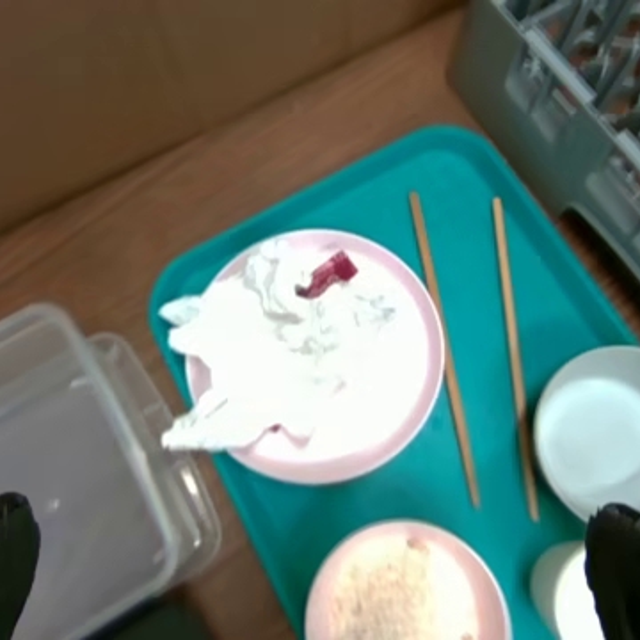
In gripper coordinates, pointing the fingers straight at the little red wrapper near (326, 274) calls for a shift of 0.8 centimeters to the right and 8.0 centimeters down.
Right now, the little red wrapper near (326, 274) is 32.6 centimeters from the gripper tips.
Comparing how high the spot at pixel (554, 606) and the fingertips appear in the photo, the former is lower.
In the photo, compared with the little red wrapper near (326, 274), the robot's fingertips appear lower.
